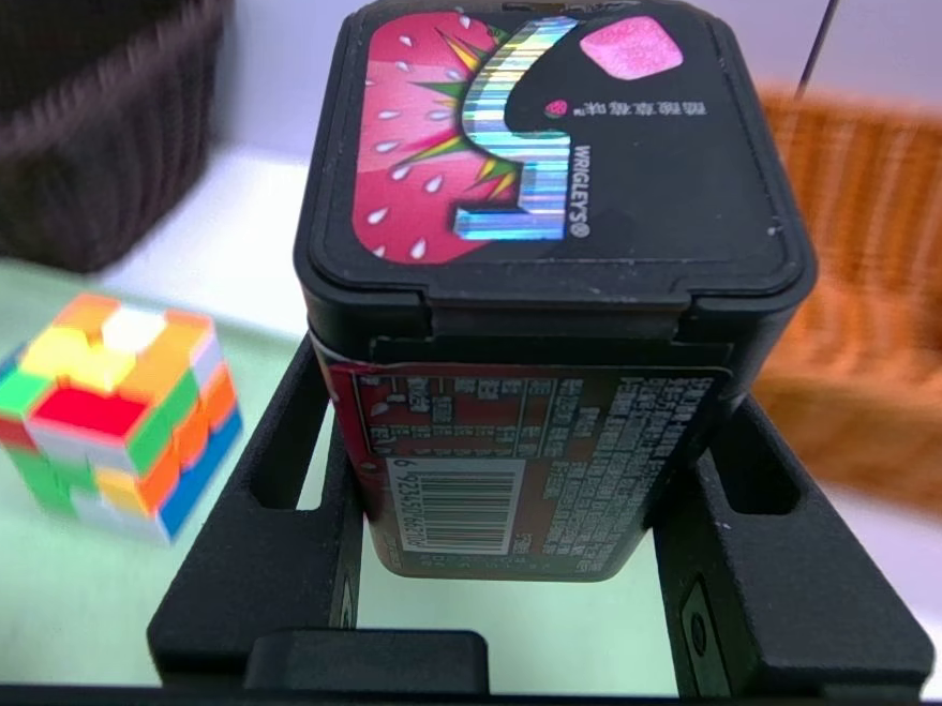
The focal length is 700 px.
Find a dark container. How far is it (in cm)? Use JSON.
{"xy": [555, 263], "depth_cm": 6.4}
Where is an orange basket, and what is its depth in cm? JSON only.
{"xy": [937, 193], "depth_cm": 31.8}
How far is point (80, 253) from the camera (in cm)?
34.4
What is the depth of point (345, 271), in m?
0.063
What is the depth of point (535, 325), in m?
0.064
